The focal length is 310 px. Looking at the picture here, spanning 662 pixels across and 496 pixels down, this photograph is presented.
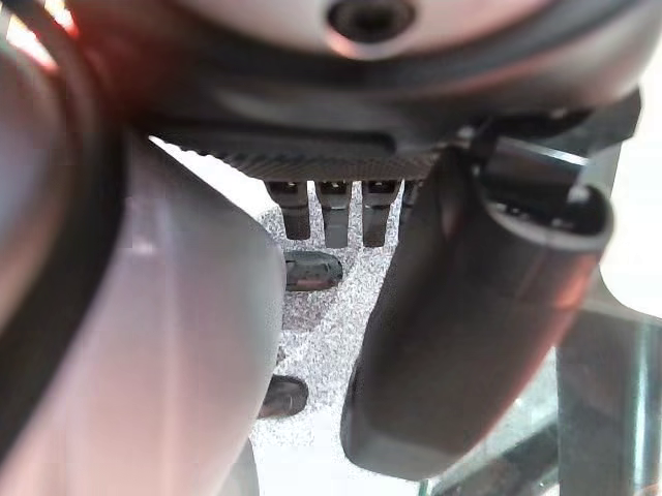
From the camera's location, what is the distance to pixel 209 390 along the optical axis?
0.231 feet

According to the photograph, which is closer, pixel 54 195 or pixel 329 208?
pixel 54 195

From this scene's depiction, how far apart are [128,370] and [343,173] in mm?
61

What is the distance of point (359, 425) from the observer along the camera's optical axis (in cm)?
9.5

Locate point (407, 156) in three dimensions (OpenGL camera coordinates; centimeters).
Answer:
(1.3, 2.2, -6.6)

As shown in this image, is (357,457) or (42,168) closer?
(42,168)

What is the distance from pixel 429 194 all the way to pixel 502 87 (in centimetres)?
2.1

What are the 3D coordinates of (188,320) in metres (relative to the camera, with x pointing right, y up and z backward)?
(-0.033, -0.012, -0.067)

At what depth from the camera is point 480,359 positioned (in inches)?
2.60

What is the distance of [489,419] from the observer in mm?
78

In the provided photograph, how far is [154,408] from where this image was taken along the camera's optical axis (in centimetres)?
6.2

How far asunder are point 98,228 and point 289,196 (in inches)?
2.81

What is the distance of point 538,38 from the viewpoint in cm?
4.3

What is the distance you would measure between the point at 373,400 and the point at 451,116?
73 millimetres

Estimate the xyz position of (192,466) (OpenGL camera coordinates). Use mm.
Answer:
(-37, -49, -76)

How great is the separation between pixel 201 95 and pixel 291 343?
1.819ft

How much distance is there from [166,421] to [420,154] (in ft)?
0.25

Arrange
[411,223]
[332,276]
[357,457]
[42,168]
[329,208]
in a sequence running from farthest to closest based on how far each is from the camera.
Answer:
[332,276]
[329,208]
[357,457]
[411,223]
[42,168]

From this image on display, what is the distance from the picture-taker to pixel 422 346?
7.1 cm

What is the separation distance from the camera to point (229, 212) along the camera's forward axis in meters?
0.08

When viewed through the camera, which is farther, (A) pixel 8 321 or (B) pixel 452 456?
(B) pixel 452 456

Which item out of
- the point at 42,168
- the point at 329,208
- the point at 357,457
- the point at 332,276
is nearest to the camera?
the point at 42,168

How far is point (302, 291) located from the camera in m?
0.57
